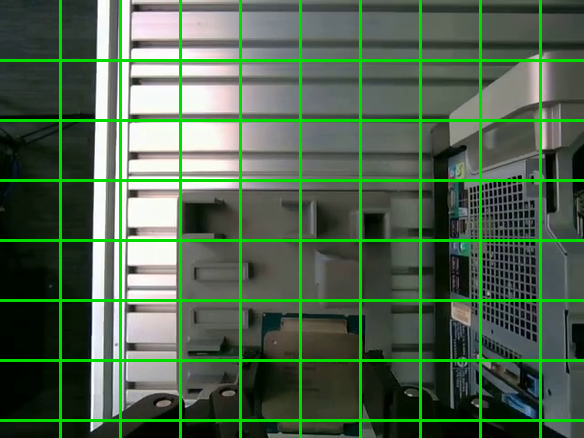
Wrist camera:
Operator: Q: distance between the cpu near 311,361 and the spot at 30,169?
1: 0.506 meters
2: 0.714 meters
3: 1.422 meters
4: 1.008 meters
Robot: 3: 1.422 meters
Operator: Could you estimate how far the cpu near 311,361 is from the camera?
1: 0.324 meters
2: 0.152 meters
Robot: 2: 0.152 meters
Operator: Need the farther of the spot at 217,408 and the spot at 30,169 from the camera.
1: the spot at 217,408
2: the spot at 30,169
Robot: 2: the spot at 30,169
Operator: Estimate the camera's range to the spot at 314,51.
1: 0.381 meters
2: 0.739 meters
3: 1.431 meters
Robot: 1: 0.381 meters
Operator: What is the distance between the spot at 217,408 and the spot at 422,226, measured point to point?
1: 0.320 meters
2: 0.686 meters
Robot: 1: 0.320 meters
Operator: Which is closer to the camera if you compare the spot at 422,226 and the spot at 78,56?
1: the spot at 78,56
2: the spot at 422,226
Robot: 2: the spot at 422,226
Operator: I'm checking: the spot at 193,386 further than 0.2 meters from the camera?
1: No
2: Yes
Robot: 2: Yes
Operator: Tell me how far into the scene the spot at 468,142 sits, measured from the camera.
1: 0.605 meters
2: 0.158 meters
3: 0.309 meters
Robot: 3: 0.309 meters
